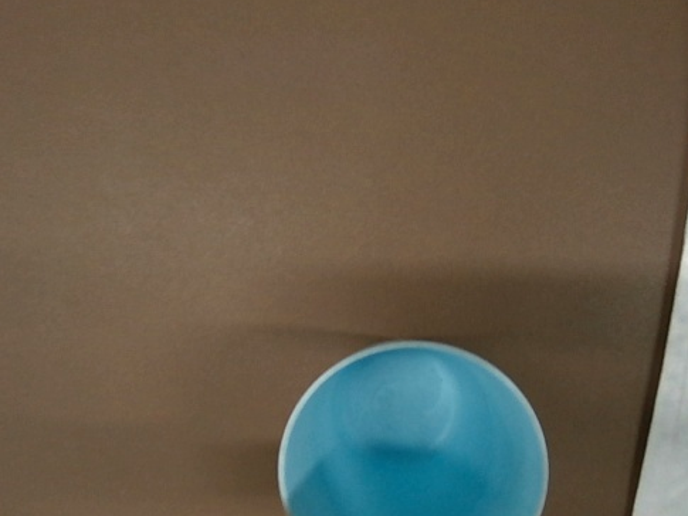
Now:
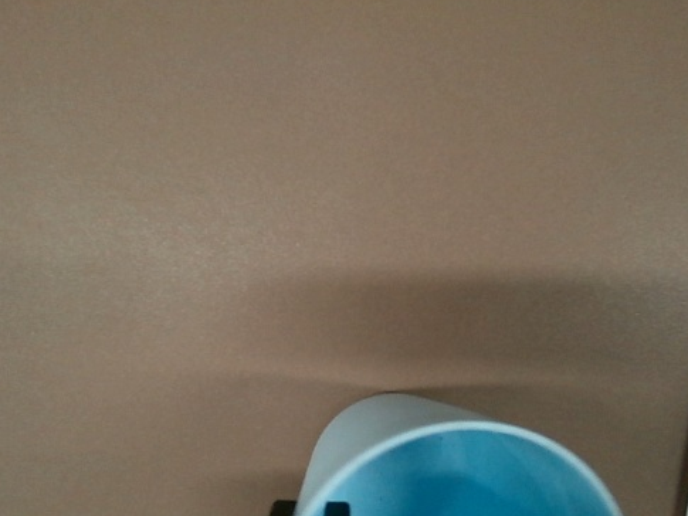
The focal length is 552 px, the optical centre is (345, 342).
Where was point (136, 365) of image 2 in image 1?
[187, 317]
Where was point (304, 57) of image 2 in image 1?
[331, 57]
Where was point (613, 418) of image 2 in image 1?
[587, 364]
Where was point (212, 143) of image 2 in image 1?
[252, 129]
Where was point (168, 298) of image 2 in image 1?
[214, 260]
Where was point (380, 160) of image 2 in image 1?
[395, 145]
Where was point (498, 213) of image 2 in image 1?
[493, 190]
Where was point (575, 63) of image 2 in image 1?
[559, 64]
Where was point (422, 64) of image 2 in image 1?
[430, 64]
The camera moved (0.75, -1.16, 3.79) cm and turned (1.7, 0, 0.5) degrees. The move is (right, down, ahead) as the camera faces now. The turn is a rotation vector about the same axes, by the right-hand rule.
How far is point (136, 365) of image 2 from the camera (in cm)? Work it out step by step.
In image 1: (187, 317)
Lens distortion: small
Corrected for the turn = (187, 317) rotated by (-1.7, 0, -0.5) degrees = (187, 335)
Disparity in x = 187 − 136 = 51 px
Pixels from centre = 187 − 345 = -158 px
Depth = (focal length × move right − pixels from centre × move ahead) / disparity = (552 × 0.75 − (-158) × 3.79) / 51 = (414 − (-598.82)) / 51 = 1012.82 / 51 = 19.9 cm
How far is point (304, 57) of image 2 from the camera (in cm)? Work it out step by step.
In image 1: (331, 57)
Lens distortion: small
Corrected for the turn = (331, 57) rotated by (-1.7, 0, -0.5) degrees = (329, 78)
Disparity in x = 329 − 304 = 25 px
Pixels from centre = 329 − 345 = -16 px
Depth = (focal length × move right − pixels from centre × move ahead) / disparity = (552 × 0.75 − (-16) × 3.79) / 25 = (414 − (-60.64)) / 25 = 474.64 / 25 = 19.0 cm
